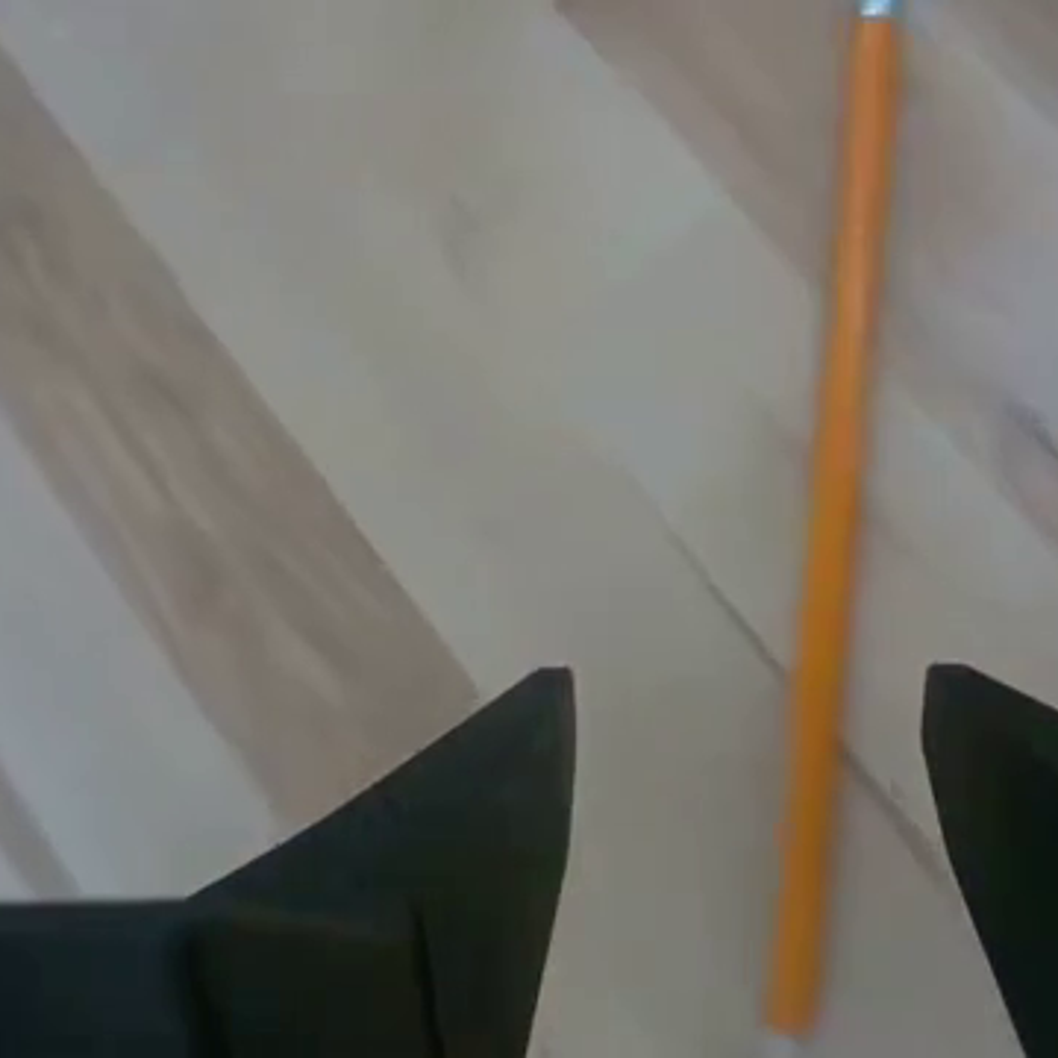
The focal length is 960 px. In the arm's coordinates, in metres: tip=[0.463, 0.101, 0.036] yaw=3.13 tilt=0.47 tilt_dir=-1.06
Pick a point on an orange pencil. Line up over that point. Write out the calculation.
Orange pencil: pixel (833, 501)
Spot straight below the gripper: (794, 663)
Gap right in the image ~ 0.006 m
Gap up in the image ~ 0.026 m
Image right, in the arm's axes = (cos(yaw), sin(yaw)) = (cos(3.13), sin(3.13)) = (-1.000, 0.012)
Image up, in the arm's axes = (-sin(yaw), cos(yaw)) = (-0.012, -1.000)
Move = gap right * image right + gap up * image up = 0.006 * (-1.000, 0.012) + 0.026 * (-0.012, -1.000) = (-0.006, -0.026) m
Goal = tip + move = (0.463, 0.101) + (-0.006, -0.026) = (0.457, 0.075) m
Distance to move = sqrt((-0.006)**2 + (-0.026)**2) = 0.027 m
Already lined up (within 0.02 m)? 0.027 >= 0.02, so no
